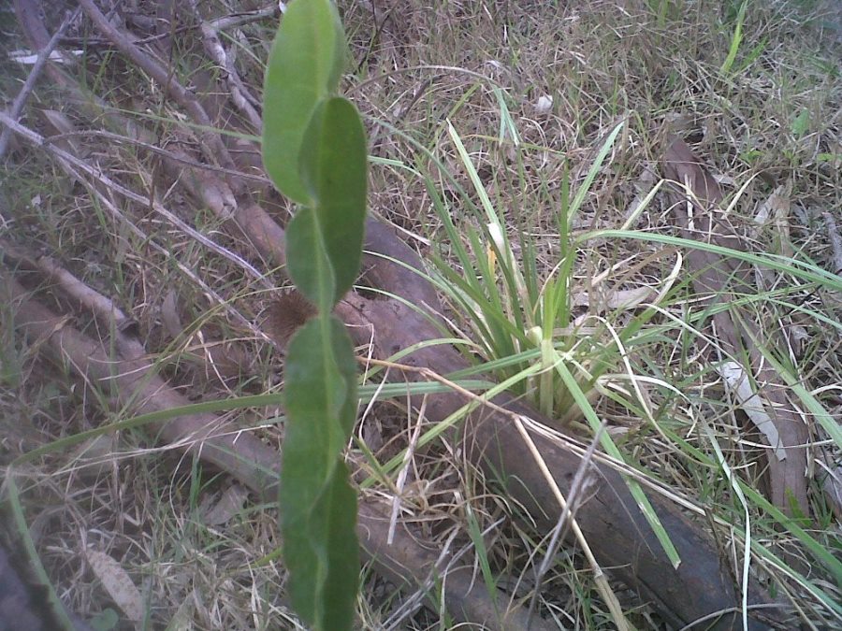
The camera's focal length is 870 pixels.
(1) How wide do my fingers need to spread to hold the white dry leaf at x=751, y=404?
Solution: roughly 2.4 centimetres
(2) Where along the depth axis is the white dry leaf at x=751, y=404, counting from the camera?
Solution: roughly 95.5 centimetres
